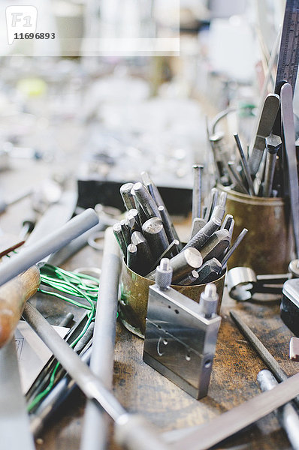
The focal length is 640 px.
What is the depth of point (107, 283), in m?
0.467
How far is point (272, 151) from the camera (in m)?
0.483
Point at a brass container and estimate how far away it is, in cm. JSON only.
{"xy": [141, 295], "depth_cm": 44.0}
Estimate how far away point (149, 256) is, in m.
0.446
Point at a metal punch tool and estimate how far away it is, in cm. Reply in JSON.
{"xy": [181, 333], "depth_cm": 40.2}
